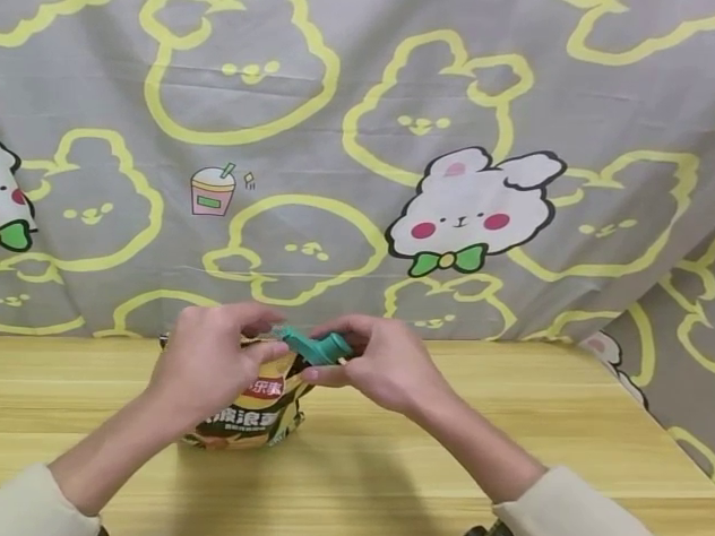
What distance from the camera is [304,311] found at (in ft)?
2.424

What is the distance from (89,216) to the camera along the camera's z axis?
0.570 m

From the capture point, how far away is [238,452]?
1.827 feet

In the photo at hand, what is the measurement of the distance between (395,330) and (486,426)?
0.109 meters

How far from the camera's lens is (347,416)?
2.135ft

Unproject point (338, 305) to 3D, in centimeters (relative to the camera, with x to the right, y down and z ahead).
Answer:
(-2.9, 5.7, 74.3)

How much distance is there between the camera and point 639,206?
0.694 meters

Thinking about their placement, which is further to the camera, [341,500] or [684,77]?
[684,77]

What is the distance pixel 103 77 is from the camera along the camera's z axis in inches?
20.30

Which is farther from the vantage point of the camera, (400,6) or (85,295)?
(85,295)

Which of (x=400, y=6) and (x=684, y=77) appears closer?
(x=400, y=6)

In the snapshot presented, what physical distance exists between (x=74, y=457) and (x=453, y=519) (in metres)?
0.390

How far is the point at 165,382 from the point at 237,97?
13.90 inches

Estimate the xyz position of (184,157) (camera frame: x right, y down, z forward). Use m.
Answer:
(-0.199, -0.144, 0.585)

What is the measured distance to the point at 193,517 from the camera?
484mm

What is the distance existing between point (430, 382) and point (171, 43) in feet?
1.419

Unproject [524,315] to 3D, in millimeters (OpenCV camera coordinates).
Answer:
(218, 72, 802)

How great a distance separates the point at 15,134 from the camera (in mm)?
485

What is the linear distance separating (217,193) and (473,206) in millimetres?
317

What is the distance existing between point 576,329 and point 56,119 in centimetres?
72.9

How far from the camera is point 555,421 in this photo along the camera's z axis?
0.677 meters
